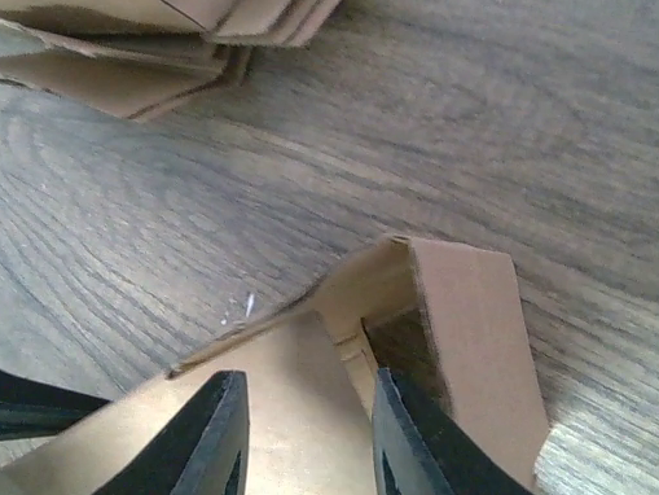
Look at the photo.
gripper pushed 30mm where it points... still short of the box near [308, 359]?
no
